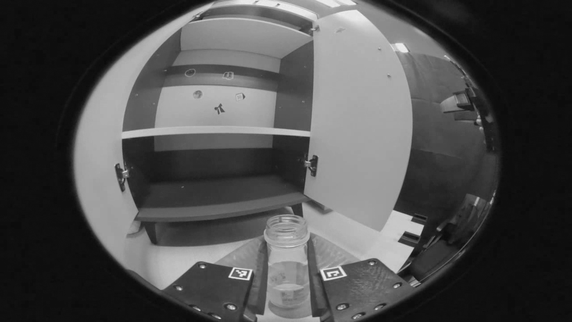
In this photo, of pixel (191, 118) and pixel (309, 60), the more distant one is pixel (191, 118).
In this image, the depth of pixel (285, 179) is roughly 0.537 m.
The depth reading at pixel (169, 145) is 0.403 m.
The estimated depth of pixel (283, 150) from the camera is 0.534 m.
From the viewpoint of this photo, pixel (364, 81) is 0.233 m away.
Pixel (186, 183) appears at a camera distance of 0.411 m.
